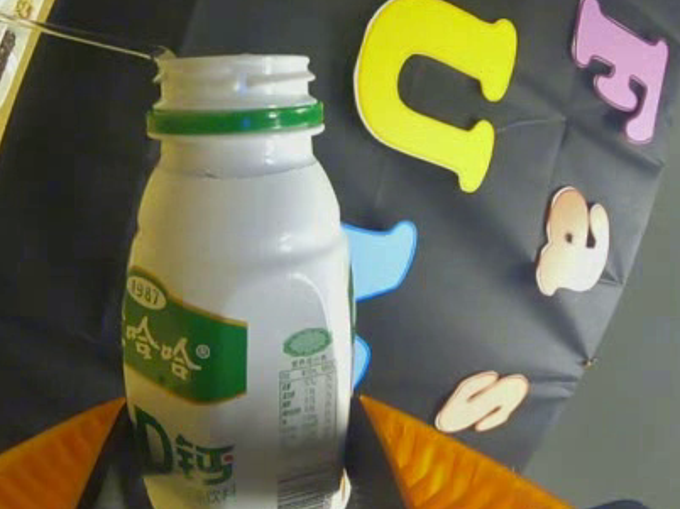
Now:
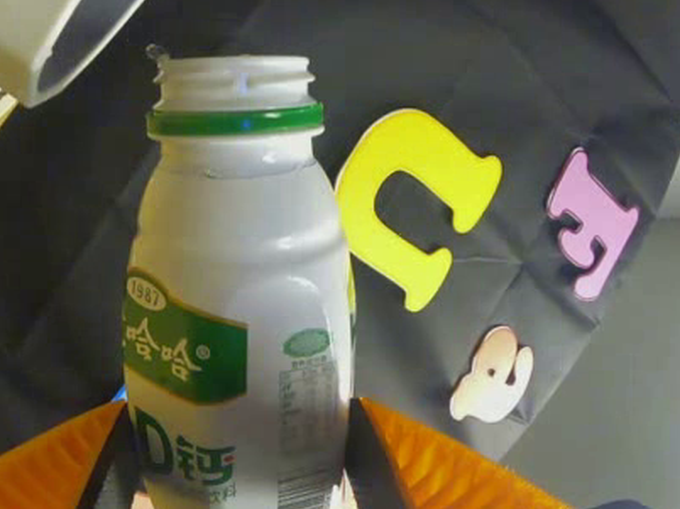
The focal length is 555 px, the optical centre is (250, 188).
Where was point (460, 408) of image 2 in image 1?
[549, 281]
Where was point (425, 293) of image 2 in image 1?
[476, 171]
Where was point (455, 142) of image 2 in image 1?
[462, 14]
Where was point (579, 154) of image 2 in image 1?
[588, 0]
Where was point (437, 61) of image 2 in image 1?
out of view
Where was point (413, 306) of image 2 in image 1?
[469, 187]
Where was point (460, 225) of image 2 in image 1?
[492, 94]
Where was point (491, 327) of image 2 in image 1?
[555, 191]
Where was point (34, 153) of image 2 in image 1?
[51, 135]
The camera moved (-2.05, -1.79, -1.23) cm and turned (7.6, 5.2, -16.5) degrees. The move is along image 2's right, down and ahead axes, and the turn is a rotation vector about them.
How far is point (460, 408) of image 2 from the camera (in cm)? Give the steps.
In image 1: (549, 281)
Lens distortion: too large to triangulate
Depth ≈ 101.0 cm
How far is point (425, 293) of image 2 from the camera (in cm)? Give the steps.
In image 1: (476, 171)
Lens distortion: too large to triangulate
Depth ≈ 97.7 cm
